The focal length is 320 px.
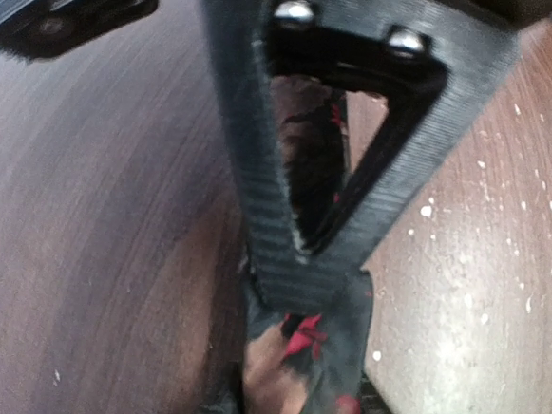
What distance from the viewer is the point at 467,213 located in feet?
0.39

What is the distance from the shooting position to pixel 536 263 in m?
0.11

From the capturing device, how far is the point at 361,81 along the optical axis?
0.238 ft

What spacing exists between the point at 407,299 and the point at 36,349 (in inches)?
6.02

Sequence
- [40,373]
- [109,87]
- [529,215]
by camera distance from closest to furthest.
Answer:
[40,373]
[529,215]
[109,87]

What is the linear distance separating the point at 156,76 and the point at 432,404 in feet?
0.70

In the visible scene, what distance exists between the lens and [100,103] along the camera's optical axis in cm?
17.0

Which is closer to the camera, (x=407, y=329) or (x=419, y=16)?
(x=419, y=16)

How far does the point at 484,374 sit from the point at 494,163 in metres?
0.10

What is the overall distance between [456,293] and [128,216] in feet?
0.45

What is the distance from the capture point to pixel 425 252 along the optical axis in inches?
4.48

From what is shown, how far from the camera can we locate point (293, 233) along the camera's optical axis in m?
0.07

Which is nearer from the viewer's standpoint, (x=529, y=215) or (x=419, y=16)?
(x=419, y=16)

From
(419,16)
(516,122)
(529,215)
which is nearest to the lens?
(419,16)

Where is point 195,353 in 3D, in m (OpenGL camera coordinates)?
(-0.029, -0.051, -0.101)

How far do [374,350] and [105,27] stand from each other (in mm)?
137

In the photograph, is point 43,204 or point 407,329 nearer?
point 407,329

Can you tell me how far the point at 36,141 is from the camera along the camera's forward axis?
0.529ft

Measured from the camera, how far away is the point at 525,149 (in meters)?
0.14

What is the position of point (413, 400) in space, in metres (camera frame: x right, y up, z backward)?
(0.046, -0.066, -0.088)

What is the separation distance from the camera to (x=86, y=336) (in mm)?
105

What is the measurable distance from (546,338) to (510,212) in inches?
2.33

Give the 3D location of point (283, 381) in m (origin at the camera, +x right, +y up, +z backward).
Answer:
(0.001, -0.041, -0.067)
